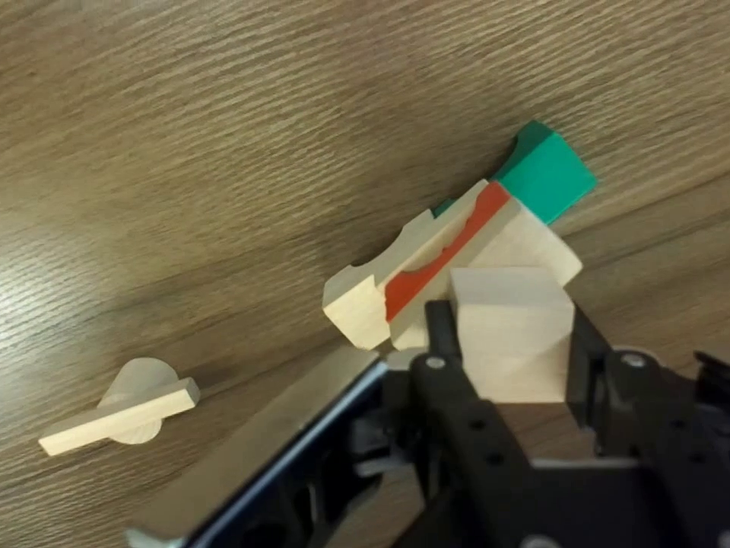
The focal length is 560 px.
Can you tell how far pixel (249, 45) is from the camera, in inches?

9.0 in

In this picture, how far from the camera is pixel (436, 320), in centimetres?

15.0 cm

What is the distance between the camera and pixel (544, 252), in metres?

0.169 m

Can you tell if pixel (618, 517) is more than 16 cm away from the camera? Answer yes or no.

no

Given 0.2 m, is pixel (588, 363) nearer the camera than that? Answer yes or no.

yes

